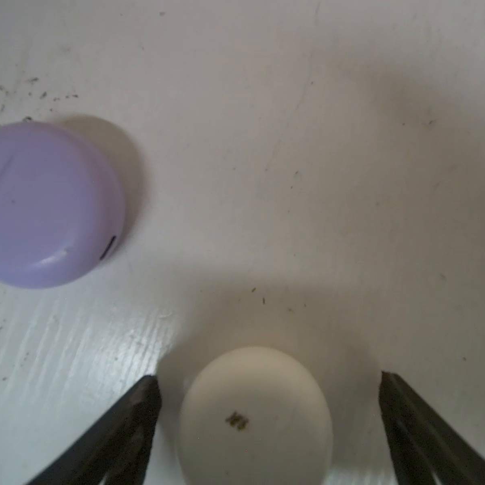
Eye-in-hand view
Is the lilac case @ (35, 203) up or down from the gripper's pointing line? up
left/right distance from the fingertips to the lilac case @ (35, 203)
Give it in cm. 6.9 centimeters to the left
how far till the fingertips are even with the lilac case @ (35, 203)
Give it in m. 0.013 meters
